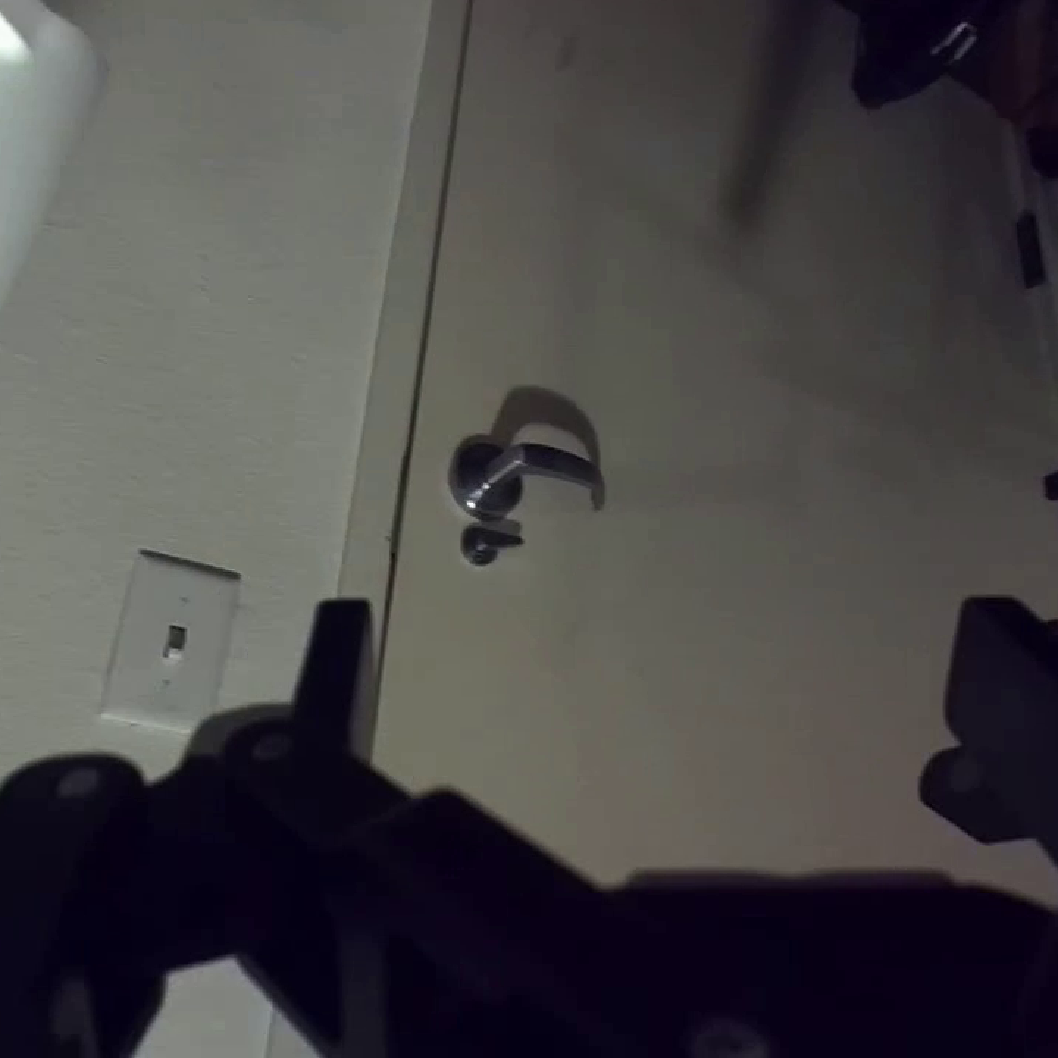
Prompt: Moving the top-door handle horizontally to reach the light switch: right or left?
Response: Left.

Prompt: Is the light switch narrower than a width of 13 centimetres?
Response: Yes.

